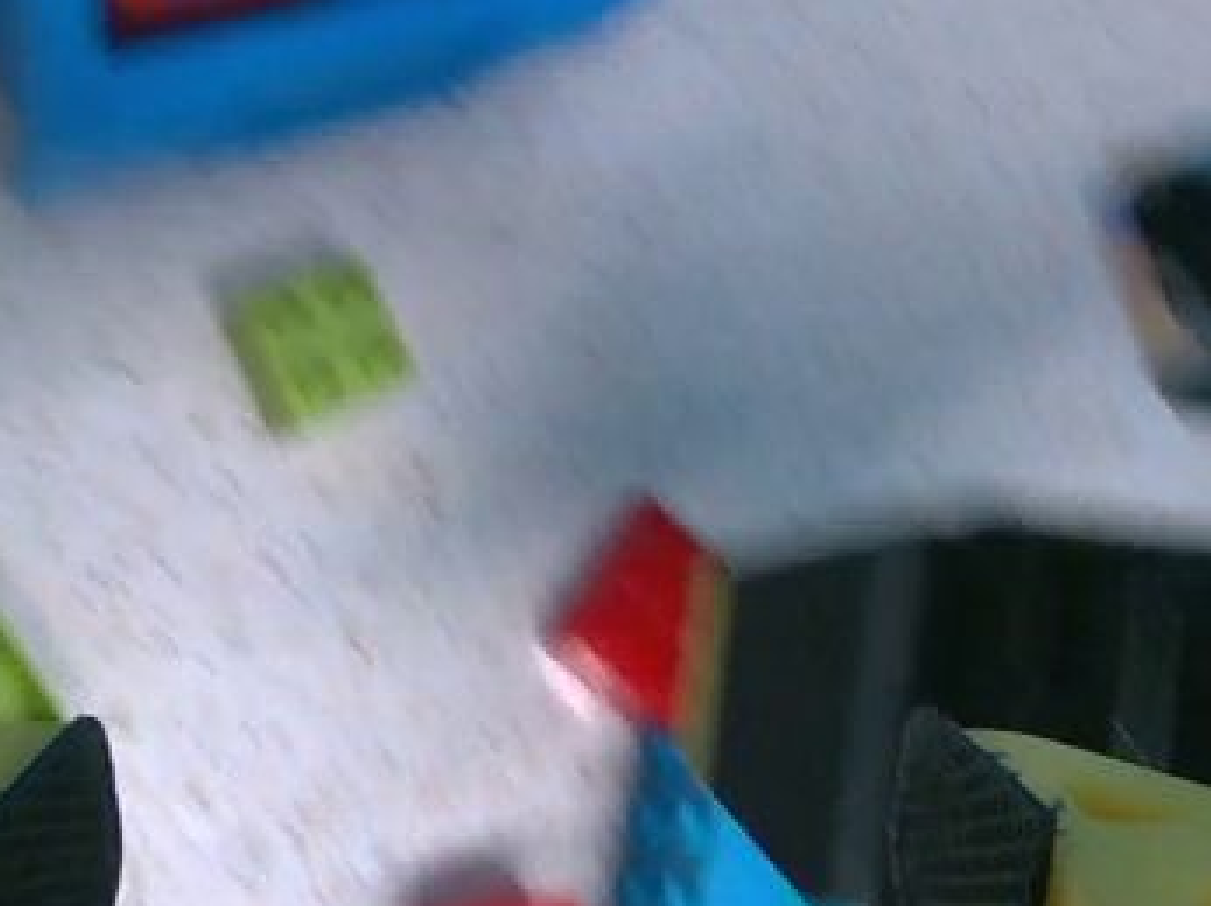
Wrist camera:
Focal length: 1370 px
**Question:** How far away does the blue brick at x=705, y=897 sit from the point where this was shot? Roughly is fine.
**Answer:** 11 inches

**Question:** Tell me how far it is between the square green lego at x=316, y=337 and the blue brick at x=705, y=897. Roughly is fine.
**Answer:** 6 inches

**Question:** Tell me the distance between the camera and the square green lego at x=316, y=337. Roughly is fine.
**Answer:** 12 inches

